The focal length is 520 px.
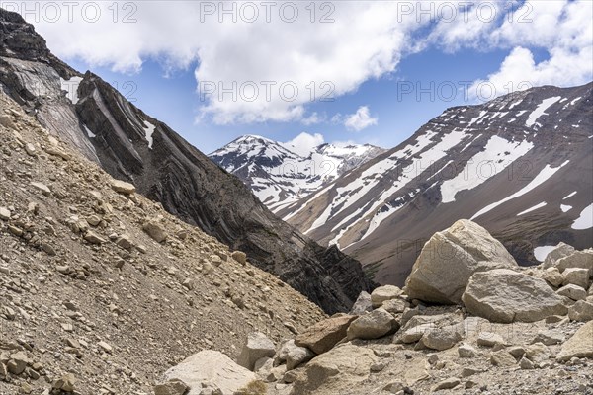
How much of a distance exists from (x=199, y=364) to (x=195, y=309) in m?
5.73

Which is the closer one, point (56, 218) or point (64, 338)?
point (64, 338)

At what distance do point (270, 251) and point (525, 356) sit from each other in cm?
4993

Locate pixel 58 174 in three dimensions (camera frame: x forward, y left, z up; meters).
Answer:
(18.77, 8.57, 0.84)

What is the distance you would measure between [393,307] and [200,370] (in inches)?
259

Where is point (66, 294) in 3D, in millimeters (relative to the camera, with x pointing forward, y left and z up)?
(13930, 6152, -2606)

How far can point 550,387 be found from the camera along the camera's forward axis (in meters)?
8.67

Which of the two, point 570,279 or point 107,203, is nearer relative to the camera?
point 570,279

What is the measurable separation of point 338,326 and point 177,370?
5.48m

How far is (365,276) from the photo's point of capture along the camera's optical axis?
2990 inches

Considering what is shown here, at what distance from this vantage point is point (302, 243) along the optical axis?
66625mm

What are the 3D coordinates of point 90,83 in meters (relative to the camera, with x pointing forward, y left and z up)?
(68.38, 27.08, 15.00)

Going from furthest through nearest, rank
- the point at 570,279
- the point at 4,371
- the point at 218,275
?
1. the point at 218,275
2. the point at 570,279
3. the point at 4,371

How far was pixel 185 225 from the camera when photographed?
26250mm

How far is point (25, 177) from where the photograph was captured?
56.6 ft

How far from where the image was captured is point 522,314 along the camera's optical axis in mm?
13492

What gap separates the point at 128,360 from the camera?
43.6 feet

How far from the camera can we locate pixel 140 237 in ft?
64.9

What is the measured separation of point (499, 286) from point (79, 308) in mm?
11262

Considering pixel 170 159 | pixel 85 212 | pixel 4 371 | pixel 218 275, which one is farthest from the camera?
pixel 170 159

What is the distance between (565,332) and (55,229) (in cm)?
1424

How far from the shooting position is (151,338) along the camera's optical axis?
49.6 ft

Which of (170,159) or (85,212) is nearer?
(85,212)
